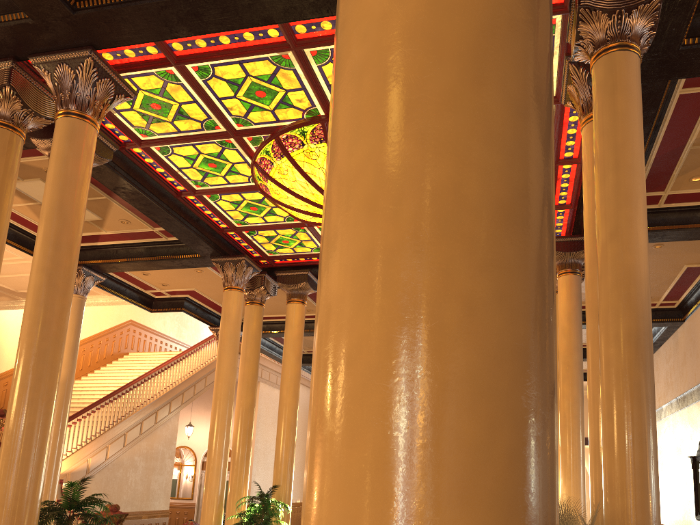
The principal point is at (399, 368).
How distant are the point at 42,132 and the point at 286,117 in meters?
2.58

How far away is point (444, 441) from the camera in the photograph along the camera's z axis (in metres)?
0.68

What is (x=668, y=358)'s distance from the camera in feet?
48.7

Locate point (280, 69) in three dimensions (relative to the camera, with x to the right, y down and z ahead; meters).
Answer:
(-1.21, -3.00, 5.96)

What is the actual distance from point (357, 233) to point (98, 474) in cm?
1444

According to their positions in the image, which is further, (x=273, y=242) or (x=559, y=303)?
(x=273, y=242)

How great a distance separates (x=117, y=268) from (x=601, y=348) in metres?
9.56

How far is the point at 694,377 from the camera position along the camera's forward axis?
12.6 metres

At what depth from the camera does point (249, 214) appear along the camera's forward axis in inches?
362

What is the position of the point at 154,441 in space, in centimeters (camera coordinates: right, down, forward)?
(-624, 190, 1536)

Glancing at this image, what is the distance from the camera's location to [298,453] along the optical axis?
2521 centimetres

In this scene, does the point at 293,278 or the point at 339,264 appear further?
the point at 293,278

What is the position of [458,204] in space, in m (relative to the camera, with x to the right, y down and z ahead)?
(0.07, -0.20, 0.74)

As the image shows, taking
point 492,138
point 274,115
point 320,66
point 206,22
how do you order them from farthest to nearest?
1. point 274,115
2. point 320,66
3. point 206,22
4. point 492,138

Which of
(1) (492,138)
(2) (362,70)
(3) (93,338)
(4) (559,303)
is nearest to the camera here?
(1) (492,138)

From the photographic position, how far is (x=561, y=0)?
5.03 m

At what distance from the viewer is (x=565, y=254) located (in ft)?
29.5

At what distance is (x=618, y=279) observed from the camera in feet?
13.4

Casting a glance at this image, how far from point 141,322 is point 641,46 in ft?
64.4

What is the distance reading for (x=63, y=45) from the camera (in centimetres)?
531

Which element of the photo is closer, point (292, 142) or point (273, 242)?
point (292, 142)

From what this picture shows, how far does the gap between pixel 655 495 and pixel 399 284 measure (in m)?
3.62

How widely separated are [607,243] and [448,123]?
12.3ft
